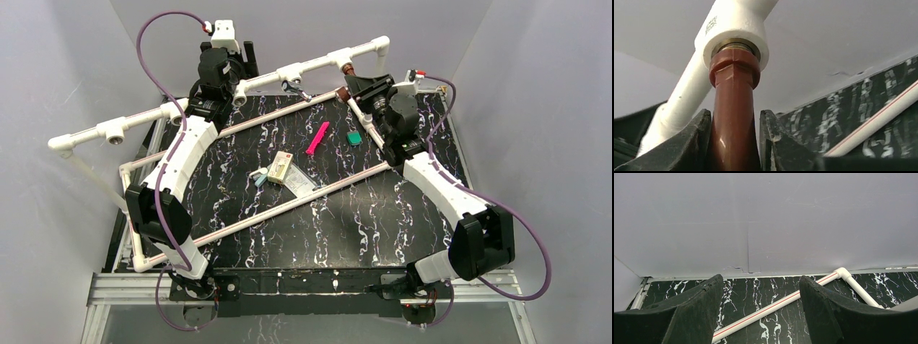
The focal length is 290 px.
Ignoring left-right and up-down, how far ahead of the fingers along the approach axis is the white tee socket located at [739, 20] in millimeters?
Answer: 43 millimeters.
From the wrist camera view, how far is the reddish-brown faucet located at [733, 119] from the fingertips in millimeters?
Answer: 30 millimeters.
how far sideways is the white tee socket located at [739, 20] from the tool tip
Give it in millimeters.
Answer: Right: 2 millimeters.
